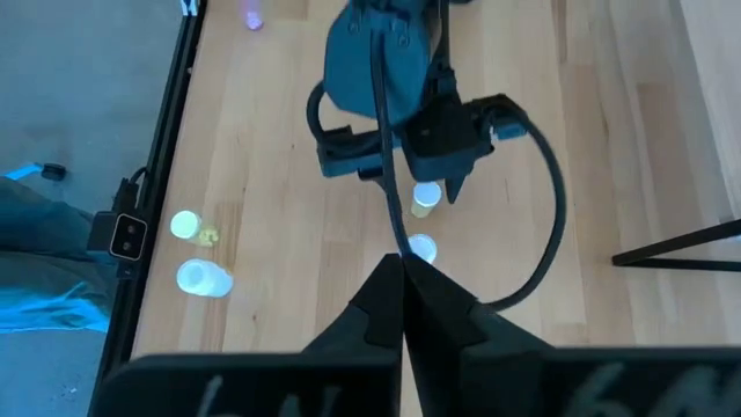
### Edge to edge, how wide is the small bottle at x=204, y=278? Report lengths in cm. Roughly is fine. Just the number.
3

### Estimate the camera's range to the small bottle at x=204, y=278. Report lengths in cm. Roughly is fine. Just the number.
35

